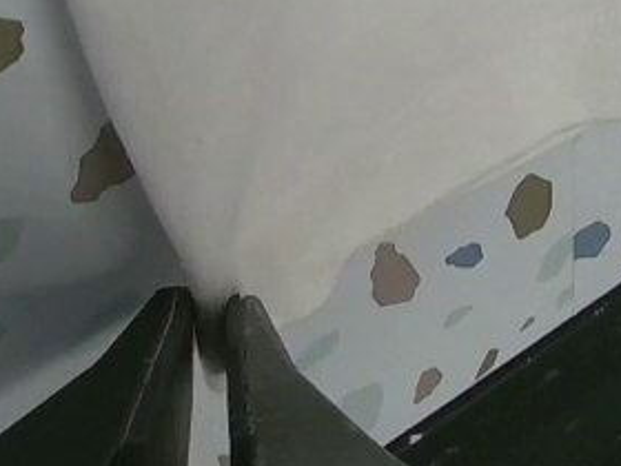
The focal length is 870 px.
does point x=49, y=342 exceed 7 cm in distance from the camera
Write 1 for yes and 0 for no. 1
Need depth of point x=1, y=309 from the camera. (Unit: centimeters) 14.3 cm.
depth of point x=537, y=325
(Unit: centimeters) 24.0 cm.
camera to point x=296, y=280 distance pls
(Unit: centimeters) 16.8 cm.
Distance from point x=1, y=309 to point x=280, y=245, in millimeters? 51 mm.
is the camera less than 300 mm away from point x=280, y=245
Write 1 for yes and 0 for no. 1
